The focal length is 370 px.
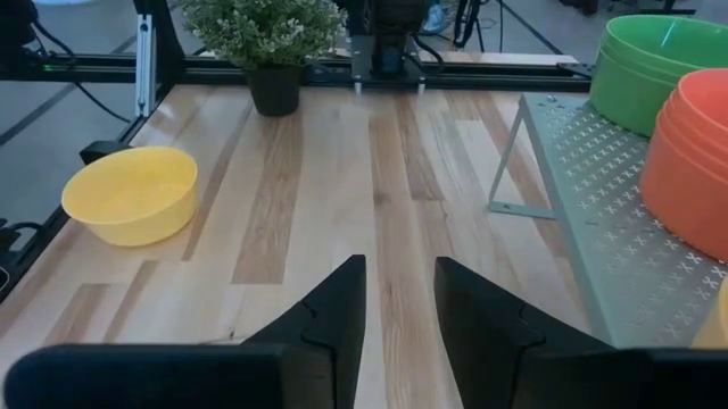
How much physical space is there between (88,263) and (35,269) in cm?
4.3

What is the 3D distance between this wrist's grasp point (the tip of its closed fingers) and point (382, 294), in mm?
226

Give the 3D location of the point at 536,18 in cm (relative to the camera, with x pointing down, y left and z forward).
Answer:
(-171.7, -153.4, 330.1)

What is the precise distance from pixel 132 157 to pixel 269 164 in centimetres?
14.8

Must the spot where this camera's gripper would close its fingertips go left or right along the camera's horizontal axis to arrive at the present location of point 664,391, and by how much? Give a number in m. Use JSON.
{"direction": "right", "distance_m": 0.019}

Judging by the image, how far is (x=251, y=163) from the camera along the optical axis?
0.466 meters

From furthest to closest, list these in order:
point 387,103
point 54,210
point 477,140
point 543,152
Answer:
point 387,103, point 477,140, point 54,210, point 543,152

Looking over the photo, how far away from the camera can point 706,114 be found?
0.189 m

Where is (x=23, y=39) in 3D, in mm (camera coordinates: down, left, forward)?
(-271, 546, 585)

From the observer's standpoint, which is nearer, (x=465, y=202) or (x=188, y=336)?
(x=188, y=336)

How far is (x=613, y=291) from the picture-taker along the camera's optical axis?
0.175m

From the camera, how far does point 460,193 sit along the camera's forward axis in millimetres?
436

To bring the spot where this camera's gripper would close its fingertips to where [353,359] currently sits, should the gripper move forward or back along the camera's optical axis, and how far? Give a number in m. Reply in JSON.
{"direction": "back", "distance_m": 0.029}

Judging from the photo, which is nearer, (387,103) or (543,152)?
(543,152)

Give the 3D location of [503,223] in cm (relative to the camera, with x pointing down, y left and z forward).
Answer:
(1.5, -14.9, 40.2)

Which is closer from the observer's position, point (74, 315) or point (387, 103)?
point (74, 315)

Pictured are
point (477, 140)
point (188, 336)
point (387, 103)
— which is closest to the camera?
point (188, 336)

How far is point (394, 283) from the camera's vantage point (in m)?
0.338

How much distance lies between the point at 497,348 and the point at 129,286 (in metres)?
0.349

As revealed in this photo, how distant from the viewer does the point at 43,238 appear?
35.9 cm

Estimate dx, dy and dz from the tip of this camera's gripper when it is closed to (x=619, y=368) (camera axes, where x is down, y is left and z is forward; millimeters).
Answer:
(-1, -17, -70)

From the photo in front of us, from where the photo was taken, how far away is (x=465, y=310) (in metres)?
0.081

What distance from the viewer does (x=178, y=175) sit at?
42.1cm

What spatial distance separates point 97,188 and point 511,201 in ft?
1.454

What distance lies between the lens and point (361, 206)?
41.4cm

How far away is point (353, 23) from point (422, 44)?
137 millimetres

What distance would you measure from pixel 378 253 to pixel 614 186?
204 millimetres
